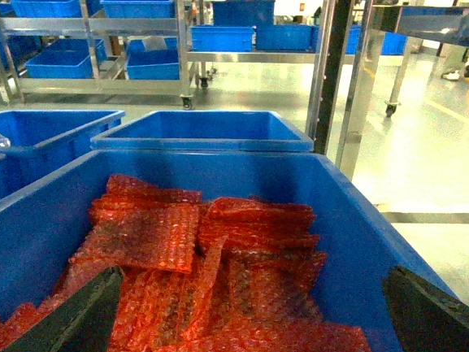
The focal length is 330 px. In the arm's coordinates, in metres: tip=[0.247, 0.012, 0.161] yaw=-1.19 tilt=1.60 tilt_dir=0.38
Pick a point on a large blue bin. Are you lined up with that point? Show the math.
Large blue bin: at (32, 231)
Spot straight below the gripper: below the picture
Gap right in the picture ≈ -0.201 m
Gap up in the picture ≈ 0.192 m
Picture right, in the arm's axes = (cos(yaw), sin(yaw)) = (cos(-1.19), sin(-1.19)) = (0.372, -0.928)
Picture up, in the arm's axes = (-sin(yaw), cos(yaw)) = (0.928, 0.372)
Move = gap right · picture right + gap up · picture up = -0.201 · (0.372, -0.928) + 0.192 · (0.928, 0.372) = (0.103, 0.258) m
New position = tip + move = (0.247, 0.012) + (0.103, 0.258) = (0.350, 0.270) m
Distance to move = √(0.103² + 0.258²) = 0.278 m
Lined up (within 0.02 m)? 0.278 ≥ 0.02, so no
